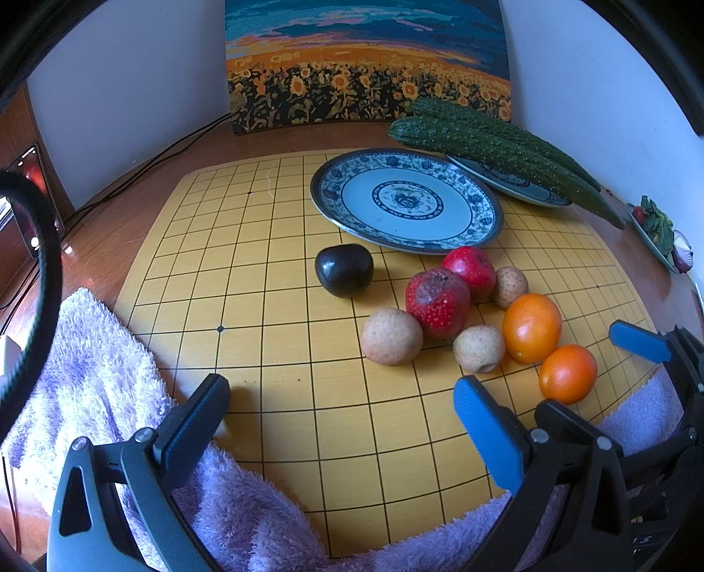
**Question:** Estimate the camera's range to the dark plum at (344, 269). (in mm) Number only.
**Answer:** 126

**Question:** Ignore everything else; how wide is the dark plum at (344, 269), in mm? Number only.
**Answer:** 28

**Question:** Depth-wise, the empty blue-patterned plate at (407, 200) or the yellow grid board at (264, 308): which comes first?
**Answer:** yellow grid board

